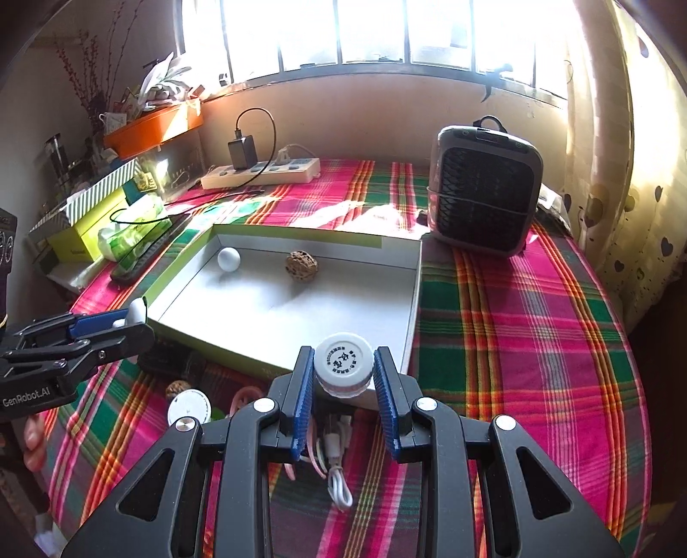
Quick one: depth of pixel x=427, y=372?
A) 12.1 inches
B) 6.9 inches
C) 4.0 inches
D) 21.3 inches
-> B
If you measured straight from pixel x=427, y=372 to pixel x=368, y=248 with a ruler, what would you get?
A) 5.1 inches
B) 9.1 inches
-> A
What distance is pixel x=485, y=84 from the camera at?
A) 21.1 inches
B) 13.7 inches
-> B
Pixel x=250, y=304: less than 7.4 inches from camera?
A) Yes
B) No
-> B
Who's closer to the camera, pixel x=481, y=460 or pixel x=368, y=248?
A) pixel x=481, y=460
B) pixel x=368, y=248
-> A
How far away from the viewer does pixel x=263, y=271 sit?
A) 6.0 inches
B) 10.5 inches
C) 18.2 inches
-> B
